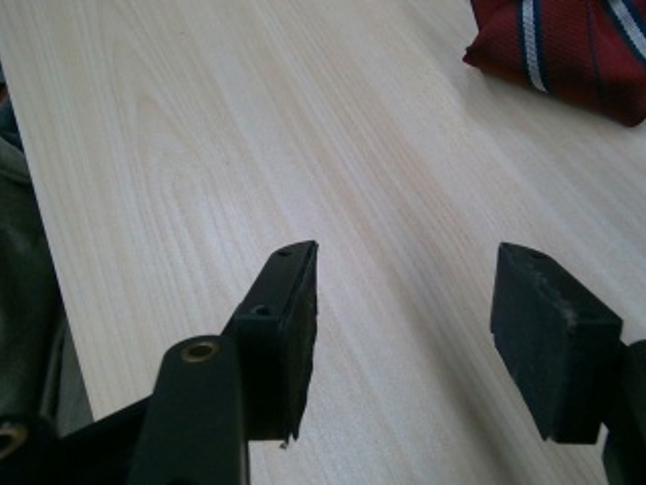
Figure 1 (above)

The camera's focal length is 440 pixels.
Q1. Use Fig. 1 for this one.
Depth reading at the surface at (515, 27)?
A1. ~5.4 inches

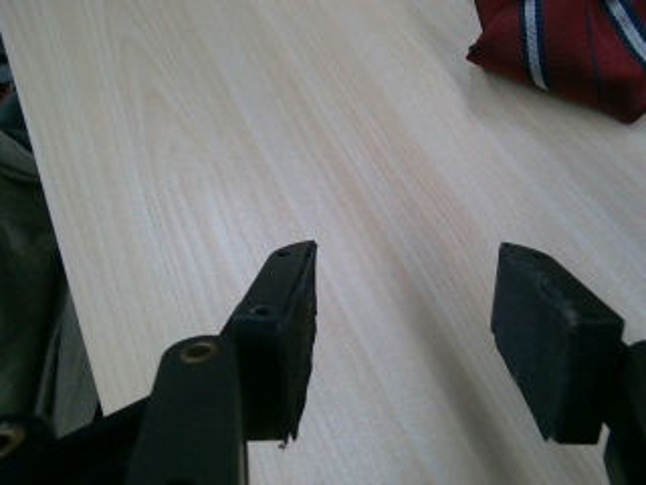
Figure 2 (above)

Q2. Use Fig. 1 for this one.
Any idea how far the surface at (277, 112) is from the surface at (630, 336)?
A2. ~6.2 inches

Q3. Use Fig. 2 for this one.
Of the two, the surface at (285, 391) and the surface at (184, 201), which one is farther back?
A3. the surface at (184, 201)

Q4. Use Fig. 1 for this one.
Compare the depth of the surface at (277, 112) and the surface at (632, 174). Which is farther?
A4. the surface at (277, 112)

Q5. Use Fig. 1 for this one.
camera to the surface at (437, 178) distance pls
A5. ~6.3 inches

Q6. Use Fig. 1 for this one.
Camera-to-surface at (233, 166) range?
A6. ~7.6 inches

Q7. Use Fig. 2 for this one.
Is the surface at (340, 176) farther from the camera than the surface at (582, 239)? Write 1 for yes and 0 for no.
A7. 1

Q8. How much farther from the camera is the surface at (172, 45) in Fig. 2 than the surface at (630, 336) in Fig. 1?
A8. 4.1 inches

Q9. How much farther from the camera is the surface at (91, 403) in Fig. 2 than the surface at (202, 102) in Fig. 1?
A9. 3.1 inches

